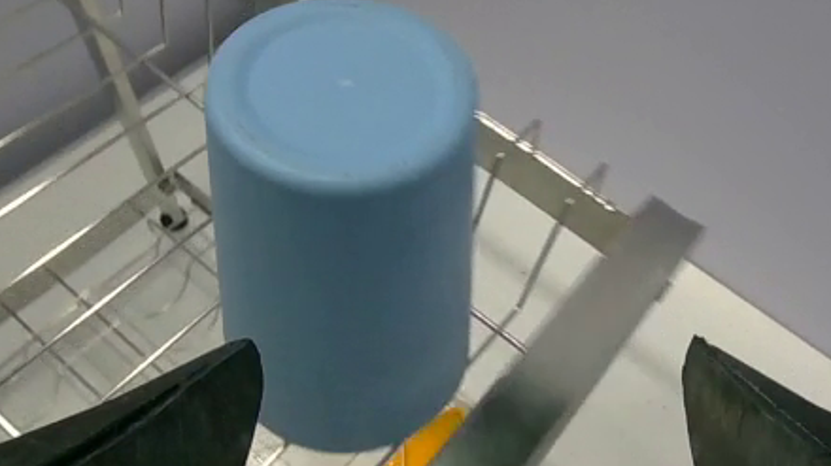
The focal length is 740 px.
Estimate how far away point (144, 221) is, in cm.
65.6
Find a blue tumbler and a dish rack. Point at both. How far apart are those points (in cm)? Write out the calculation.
Blue tumbler: at (339, 97), depth ≈ 16.3 cm
Dish rack: at (67, 291), depth ≈ 61.8 cm
Offset in the image plane ≈ 33.0 cm
Depth offset = 61.8 − 16.3 = 45.5 cm
Straight-line distance = √(offset in the image plane² + depth offset²) = √(33.0² + 45.5²) = 56.2 cm
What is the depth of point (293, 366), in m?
0.203
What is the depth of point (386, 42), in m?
0.175
